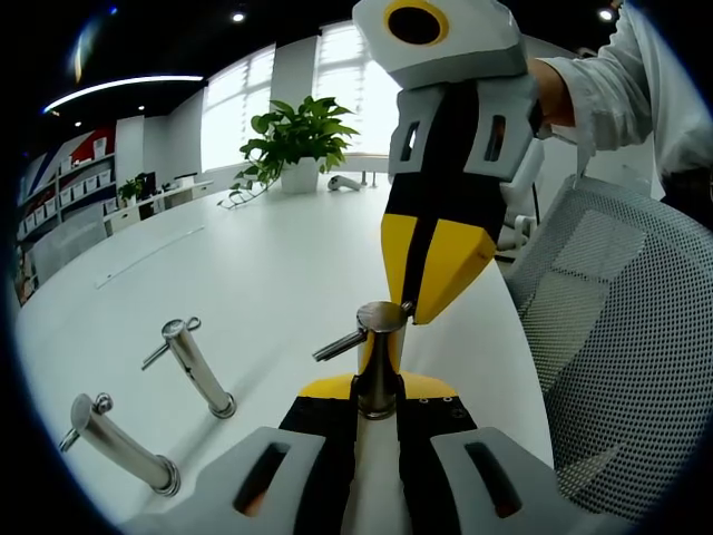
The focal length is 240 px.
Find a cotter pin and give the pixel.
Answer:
(335,347)

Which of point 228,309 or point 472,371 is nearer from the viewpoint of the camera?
point 472,371

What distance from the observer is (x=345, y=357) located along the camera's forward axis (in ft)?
0.490

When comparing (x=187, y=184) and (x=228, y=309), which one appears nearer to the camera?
(x=228, y=309)

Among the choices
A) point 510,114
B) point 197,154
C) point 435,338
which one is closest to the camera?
point 510,114

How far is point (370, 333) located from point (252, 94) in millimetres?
3675

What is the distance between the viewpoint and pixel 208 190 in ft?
8.070

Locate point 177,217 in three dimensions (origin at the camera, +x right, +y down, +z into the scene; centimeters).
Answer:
(-62.5, -17.0, 54.4)

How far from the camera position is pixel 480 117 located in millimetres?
81

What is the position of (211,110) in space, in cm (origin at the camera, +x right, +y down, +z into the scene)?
(-265.4, -262.6, 247.2)

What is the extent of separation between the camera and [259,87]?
2.174 m

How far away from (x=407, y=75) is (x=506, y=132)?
63 millimetres

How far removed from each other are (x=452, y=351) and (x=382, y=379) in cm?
7.8

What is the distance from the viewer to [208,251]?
0.999 ft

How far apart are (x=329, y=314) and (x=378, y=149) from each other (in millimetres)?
2373

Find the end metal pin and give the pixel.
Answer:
(117,445)

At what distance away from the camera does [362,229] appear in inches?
15.69

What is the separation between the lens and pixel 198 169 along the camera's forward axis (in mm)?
2930

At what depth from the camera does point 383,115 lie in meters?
2.008
